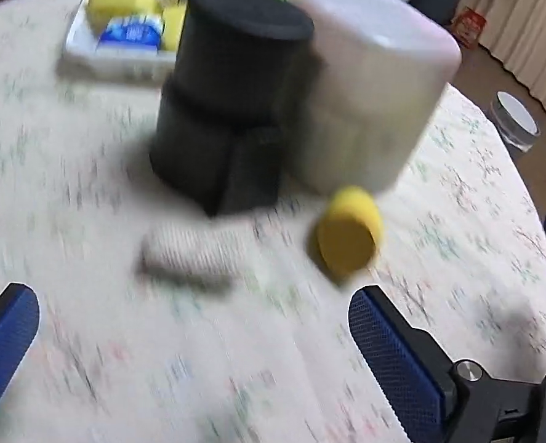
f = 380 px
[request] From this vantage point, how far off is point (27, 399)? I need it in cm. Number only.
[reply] 13.3
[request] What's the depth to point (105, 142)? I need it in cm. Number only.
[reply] 23.8
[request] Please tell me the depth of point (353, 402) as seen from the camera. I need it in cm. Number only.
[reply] 18.6
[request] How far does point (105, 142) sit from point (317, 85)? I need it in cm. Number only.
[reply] 14.7
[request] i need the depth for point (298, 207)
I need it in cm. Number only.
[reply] 25.7
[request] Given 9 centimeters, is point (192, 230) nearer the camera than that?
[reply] no
